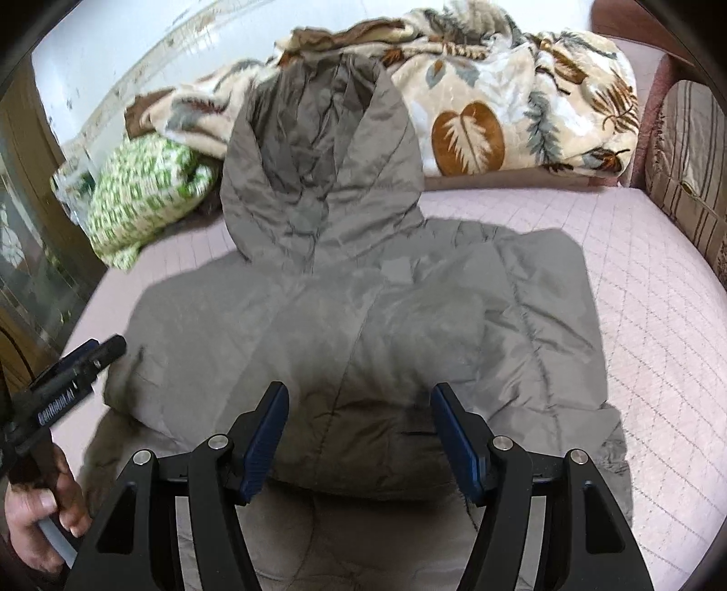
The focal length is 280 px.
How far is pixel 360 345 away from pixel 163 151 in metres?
0.509

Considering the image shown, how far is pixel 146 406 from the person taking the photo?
171 mm

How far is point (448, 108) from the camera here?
308 millimetres

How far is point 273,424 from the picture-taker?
9.3 cm

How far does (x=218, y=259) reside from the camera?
347mm

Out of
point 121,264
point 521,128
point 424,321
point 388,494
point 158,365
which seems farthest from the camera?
point 121,264

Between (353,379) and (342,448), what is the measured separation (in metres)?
0.039

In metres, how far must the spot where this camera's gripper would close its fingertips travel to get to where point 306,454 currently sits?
0.048

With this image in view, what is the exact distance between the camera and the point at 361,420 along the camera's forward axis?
0.453ft

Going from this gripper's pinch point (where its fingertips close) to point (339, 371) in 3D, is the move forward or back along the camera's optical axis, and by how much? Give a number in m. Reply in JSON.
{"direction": "forward", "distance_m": 0.027}

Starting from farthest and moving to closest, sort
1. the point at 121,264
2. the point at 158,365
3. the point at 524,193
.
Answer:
the point at 121,264 > the point at 524,193 > the point at 158,365

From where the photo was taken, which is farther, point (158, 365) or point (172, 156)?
point (172, 156)

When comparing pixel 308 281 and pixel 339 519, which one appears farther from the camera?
pixel 308 281

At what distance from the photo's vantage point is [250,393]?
162 mm

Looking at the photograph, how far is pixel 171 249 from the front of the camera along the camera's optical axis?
0.484 m

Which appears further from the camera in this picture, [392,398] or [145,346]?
[145,346]

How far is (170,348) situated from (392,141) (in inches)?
11.84

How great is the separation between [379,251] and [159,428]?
10.06 inches

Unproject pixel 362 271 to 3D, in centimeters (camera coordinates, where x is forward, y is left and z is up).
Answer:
(22.6, -0.3, 3.4)

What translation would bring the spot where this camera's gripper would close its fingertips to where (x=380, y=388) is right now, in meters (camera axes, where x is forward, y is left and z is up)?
(0.016, -0.010, -0.003)

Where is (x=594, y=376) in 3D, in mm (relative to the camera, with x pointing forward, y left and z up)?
(123, -145, -39)

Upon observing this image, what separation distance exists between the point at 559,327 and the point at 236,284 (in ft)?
0.811

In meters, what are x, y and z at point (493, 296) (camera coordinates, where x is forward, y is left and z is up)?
(0.171, -0.089, 0.011)

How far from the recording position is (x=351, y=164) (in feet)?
0.899

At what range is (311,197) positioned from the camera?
1.232 feet

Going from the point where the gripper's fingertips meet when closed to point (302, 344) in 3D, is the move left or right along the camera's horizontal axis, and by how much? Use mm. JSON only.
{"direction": "left", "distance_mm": 37}

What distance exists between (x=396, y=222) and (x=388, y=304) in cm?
14.4
